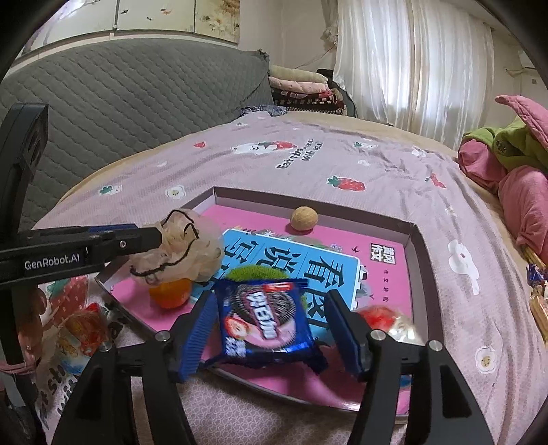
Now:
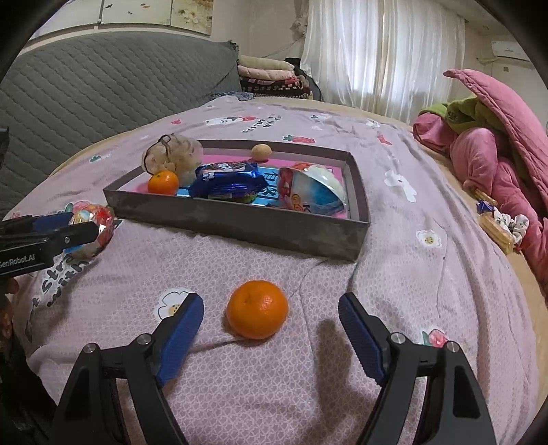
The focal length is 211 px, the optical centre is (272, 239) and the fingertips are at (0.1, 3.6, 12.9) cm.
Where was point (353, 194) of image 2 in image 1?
[422, 301]
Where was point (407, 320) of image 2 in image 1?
out of view
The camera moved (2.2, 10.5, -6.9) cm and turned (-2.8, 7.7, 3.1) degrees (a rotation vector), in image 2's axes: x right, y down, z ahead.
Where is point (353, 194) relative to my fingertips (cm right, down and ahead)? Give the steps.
Match in image 1: (422, 301)
Lens distortion: too large to triangulate
Estimated depth ≈ 23.0 cm
Right of the camera ≈ 9.5 cm
Down from the camera ≈ -5.3 cm
Offset = (right, down, depth) − fingertips = (9.5, -5.3, 23.0) − (0.1, 3.6, 12.9) = (9.4, -8.9, 10.1) cm
If I closed now, would that point be between the fingertips? no
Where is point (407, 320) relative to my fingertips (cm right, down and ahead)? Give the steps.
Match in image 1: out of view, so can't triangulate
Estimated depth ≈ 11.4 cm
Right of the camera ≈ 9.2 cm
Down from the camera ≈ 5.5 cm
Offset = (right, down, depth) − fingertips = (9.2, 5.5, 11.4) − (0.1, 3.6, 12.9) = (9.1, 1.9, -1.5) cm
If I closed now, would that point be between the fingertips? no
